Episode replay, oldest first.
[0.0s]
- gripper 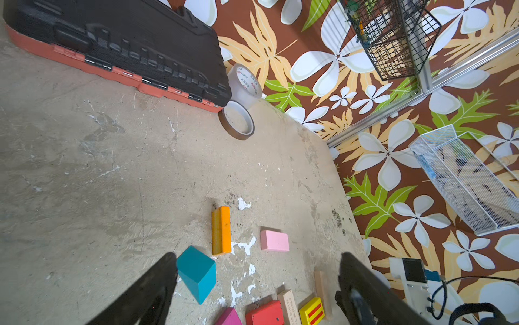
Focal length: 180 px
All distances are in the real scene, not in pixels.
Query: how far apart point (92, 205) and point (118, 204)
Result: about 22 millimetres
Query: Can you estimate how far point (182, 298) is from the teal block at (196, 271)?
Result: about 32 millimetres
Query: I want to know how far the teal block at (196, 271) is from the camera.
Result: about 210 millimetres
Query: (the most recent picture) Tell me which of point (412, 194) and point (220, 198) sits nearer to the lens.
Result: point (220, 198)
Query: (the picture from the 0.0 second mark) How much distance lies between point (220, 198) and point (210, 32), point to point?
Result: about 330 millimetres
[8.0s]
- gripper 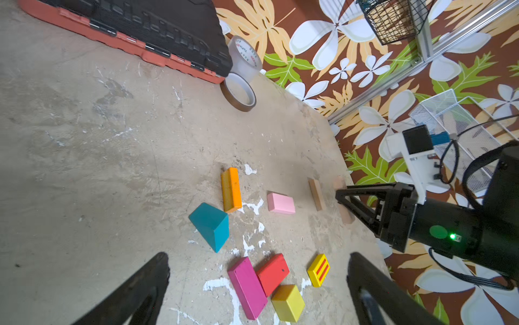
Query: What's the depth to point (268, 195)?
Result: about 344 millimetres
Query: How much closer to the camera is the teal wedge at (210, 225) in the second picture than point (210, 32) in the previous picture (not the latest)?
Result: 167 millimetres
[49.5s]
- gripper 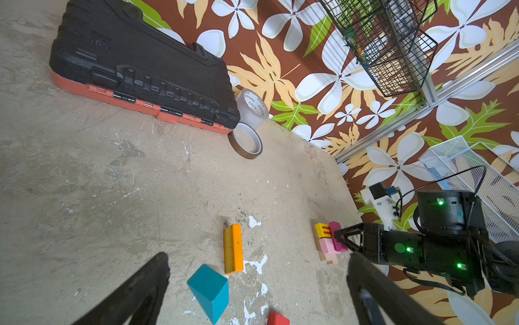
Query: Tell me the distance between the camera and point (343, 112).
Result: about 672 millimetres
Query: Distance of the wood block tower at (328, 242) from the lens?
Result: about 410 millimetres
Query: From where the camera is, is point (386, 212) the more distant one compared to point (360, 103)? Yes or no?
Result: no
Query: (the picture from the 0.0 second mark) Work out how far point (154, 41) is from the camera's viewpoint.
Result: about 265 millimetres
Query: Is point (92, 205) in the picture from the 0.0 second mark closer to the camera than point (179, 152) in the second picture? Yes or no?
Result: yes
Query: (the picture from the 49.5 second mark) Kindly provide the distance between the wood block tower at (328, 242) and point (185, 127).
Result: about 378 millimetres
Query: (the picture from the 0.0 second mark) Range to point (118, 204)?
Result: about 203 millimetres
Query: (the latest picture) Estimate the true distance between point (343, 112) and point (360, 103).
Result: about 59 millimetres
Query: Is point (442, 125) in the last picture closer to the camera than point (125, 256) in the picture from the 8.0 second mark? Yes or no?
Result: no
